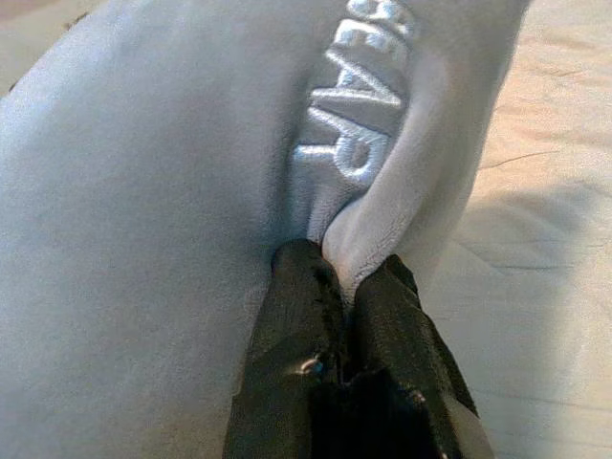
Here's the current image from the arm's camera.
**point (550, 362) vs point (24, 196), which is further away**
point (550, 362)

**How distant is point (24, 196) from the lettering seen at (357, 128) (inches)?**
3.0

**Is the gap between the camera and the lettering seen at (357, 128) smaller than 5in?**
yes

**How far is point (62, 410) from point (84, 258) (inches)?**
1.2

**I want to know how far point (62, 410) is from the camera. Measure in inches.**
2.9

**Report the point-to-point distance between point (210, 205) and point (94, 410). Measure in inches.**
1.9

**From where this photo was taken, how far away is point (94, 410) (inches)?**
2.9

**How far is point (210, 205) from me, looking through this camera (inches)?**
3.6

